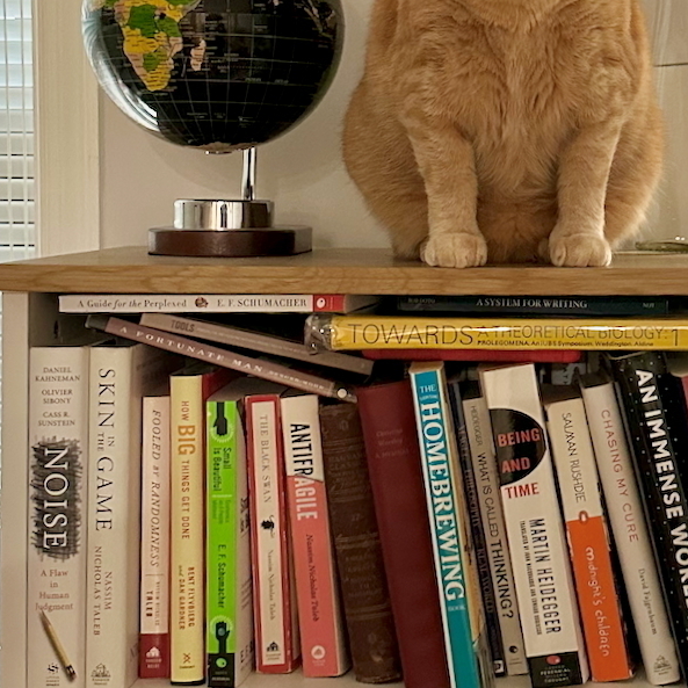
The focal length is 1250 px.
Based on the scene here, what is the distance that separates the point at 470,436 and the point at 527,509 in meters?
0.07

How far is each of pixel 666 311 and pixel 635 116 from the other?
0.19m

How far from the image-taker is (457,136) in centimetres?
106

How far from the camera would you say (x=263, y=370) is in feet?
3.44

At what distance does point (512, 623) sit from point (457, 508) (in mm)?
113

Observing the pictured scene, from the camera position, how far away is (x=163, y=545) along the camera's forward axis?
105 cm

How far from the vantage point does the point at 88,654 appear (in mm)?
1046

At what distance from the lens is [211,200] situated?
117cm

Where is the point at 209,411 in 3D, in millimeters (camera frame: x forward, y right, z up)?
(1043, -107, -54)

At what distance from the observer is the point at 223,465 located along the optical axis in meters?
1.04

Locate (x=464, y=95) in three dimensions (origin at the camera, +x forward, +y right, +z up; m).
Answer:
(1.05, 0.10, 0.21)

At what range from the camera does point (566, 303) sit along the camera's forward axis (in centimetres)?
100

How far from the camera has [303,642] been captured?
1.06 meters

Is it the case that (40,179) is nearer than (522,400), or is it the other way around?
(522,400)

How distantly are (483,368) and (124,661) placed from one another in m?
0.37

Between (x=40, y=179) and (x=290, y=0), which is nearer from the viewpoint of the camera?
(x=290, y=0)

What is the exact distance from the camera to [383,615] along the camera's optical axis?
104cm

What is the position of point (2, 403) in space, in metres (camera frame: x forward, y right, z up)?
(1.01, -0.26, -0.04)

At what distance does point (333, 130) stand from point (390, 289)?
0.42m

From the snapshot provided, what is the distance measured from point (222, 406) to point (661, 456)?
36 centimetres
